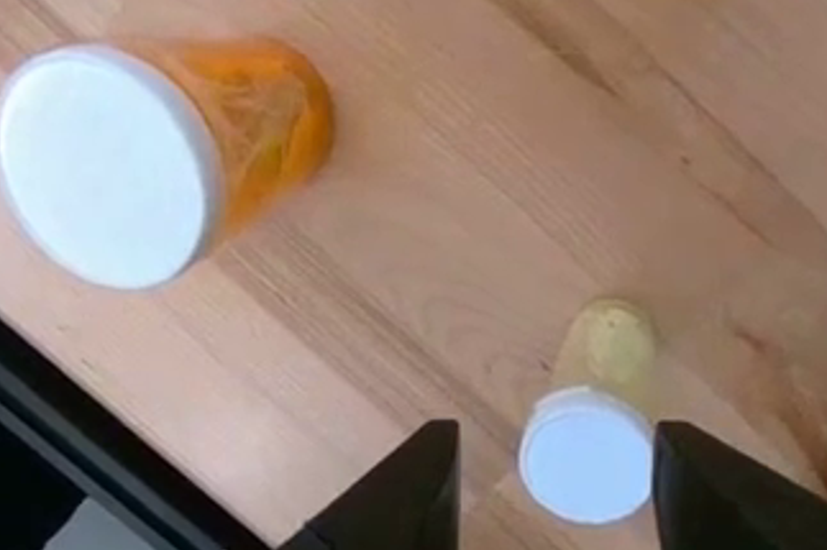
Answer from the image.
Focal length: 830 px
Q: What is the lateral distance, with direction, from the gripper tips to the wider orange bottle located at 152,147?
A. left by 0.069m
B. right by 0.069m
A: A. left by 0.069m
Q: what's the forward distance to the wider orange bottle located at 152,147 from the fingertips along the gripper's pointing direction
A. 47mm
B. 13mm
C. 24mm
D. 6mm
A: A. 47mm
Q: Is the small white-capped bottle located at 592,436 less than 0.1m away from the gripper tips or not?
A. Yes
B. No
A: A. Yes
